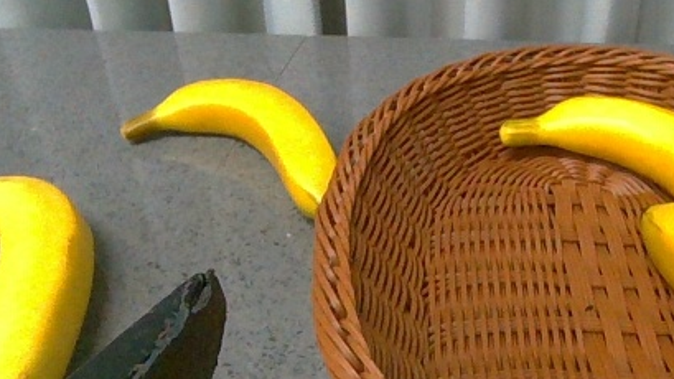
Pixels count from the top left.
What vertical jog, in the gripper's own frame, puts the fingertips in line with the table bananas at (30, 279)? down: 0.123 meters
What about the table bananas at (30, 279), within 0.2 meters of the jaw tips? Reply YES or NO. NO
